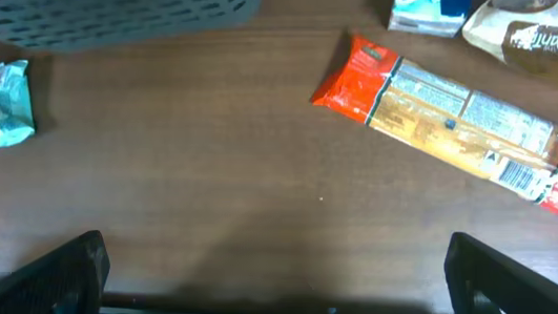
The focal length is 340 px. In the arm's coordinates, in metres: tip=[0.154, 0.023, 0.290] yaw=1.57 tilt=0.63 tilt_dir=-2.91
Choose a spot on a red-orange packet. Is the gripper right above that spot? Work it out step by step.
Red-orange packet: at (517, 150)
Where the gripper would land: (322, 203)
Error right in the image: about 0.192 m
Error up in the image: about 0.053 m
Image right, in the arm's axes = (cos(yaw), sin(yaw)) = (cos(1.57), sin(1.57)) = (0.001, 1.000)
Image up, in the arm's axes = (-sin(yaw), cos(yaw)) = (-1.000, 0.001)
Move = error right * image right + error up * image up = 0.192 * (0.001, 1.000) + 0.053 * (-1.000, 0.001) = (-0.053, 0.192) m
Goal = tip + move = (0.154, 0.023) + (-0.053, 0.192) = (0.101, 0.215) m
Distance to move = sqrt((-0.053)^2 + 0.192^2) = 0.199 m
Lined up (within 0.02 m)? 0.199 >= 0.02, so no
